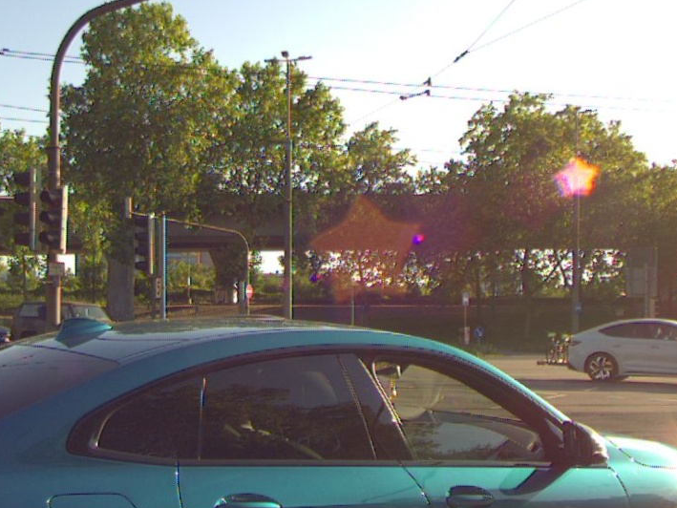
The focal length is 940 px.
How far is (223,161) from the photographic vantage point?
186 ft

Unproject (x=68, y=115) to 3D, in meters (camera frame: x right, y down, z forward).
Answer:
(-14.34, -7.10, 48.78)

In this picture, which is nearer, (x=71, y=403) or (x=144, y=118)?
(x=71, y=403)

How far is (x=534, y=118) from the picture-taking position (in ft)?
235

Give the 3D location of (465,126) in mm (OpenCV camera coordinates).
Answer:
(9693, -9615, 77584)

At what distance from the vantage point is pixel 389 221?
80030mm

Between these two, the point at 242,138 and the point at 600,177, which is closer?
the point at 242,138

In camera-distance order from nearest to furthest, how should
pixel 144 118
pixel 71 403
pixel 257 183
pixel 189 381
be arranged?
pixel 71 403, pixel 189 381, pixel 144 118, pixel 257 183

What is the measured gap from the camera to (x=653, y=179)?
74753 millimetres

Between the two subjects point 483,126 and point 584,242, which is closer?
point 584,242

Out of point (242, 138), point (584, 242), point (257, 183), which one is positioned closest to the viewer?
point (242, 138)

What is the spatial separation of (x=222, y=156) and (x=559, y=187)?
29141 millimetres

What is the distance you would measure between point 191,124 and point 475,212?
122 feet

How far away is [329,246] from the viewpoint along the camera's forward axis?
257ft

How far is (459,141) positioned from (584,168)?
14.3 metres

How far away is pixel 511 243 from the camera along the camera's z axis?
253 feet

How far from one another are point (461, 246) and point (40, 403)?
7231 cm

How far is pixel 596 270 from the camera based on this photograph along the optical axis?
69905 mm

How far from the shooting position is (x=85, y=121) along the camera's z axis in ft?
160

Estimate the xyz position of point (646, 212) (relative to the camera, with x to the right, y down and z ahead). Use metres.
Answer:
(21.14, -2.69, 69.90)

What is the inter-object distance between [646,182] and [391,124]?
1987 cm

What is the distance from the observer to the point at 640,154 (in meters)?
83.7

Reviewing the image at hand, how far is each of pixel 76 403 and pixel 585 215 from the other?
69679mm
